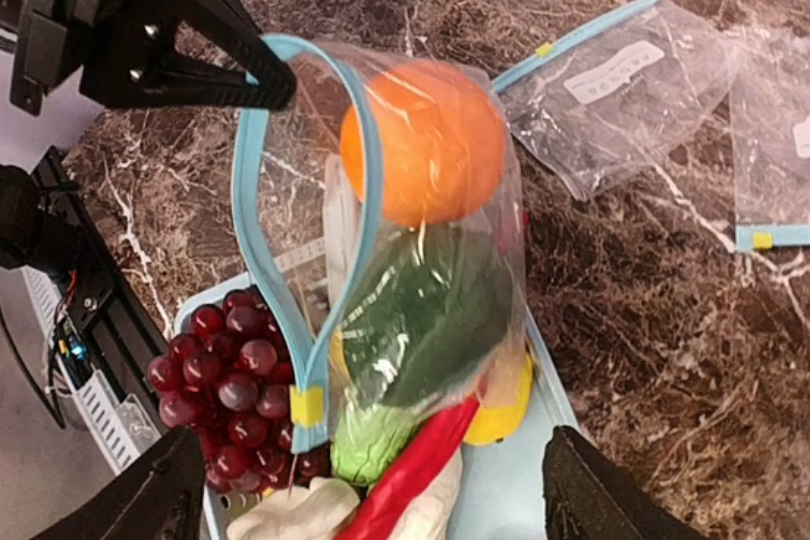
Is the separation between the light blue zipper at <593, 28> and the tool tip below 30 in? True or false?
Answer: True
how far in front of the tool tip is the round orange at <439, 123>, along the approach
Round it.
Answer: Approx. 14 cm
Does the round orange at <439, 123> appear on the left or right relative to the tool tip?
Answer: Right
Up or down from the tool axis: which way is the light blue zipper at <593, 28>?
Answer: Up
